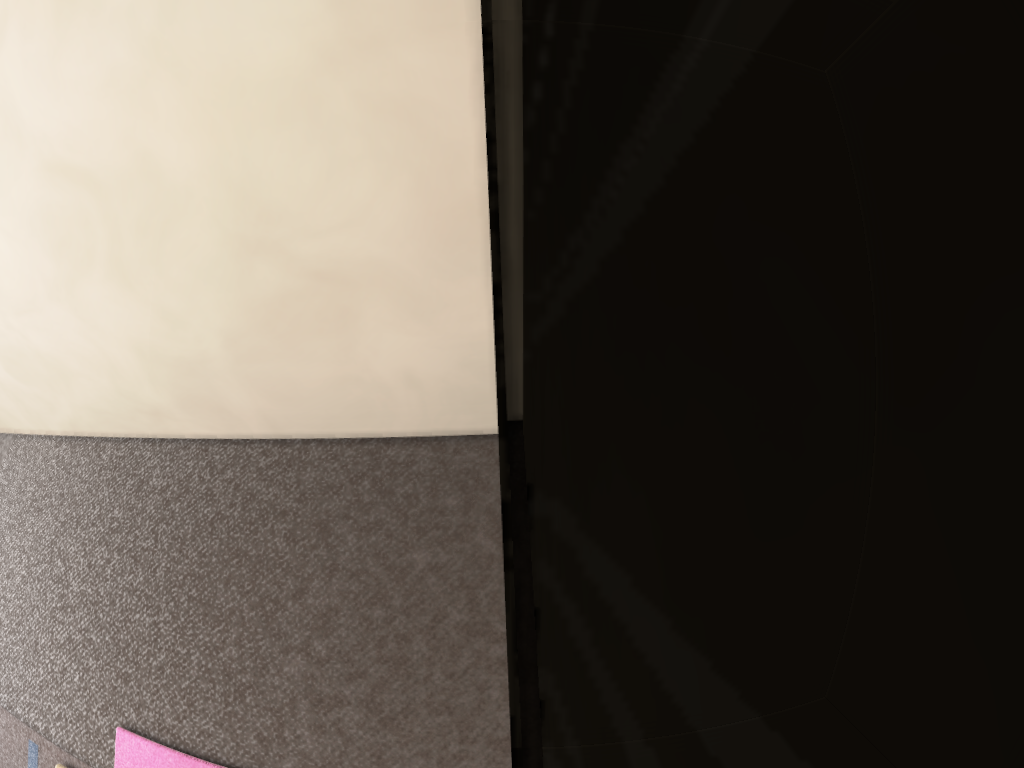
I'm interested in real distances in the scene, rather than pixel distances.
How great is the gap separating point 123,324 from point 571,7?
139.9 cm

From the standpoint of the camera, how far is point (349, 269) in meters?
0.951

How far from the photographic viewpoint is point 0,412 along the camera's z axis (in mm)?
1303

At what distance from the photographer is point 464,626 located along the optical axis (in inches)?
43.50

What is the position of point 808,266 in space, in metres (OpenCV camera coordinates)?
(0.048, -0.019, 0.063)

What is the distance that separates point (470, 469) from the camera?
1.406 metres

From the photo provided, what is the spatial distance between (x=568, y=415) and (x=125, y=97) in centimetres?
99.6

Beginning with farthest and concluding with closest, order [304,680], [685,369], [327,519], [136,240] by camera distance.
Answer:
[327,519] → [304,680] → [136,240] → [685,369]

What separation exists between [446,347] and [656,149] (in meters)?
1.056

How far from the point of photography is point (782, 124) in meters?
0.062

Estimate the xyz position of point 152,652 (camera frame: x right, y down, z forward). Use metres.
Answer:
(-1.125, 0.840, 0.965)

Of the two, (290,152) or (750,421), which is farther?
(290,152)

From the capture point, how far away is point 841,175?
50 millimetres

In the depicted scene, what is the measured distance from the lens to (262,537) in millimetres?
1247

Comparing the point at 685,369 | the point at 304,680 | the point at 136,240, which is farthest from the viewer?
the point at 304,680

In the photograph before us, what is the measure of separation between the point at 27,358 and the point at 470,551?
180.4cm

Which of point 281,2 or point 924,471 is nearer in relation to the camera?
point 924,471

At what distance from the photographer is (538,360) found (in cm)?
68.7

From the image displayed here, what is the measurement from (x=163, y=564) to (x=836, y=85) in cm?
176.4

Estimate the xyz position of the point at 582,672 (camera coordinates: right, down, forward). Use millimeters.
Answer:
(55, 224, 309)

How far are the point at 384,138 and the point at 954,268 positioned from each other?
2.813 ft

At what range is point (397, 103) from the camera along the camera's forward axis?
675 millimetres

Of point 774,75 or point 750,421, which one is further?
point 750,421
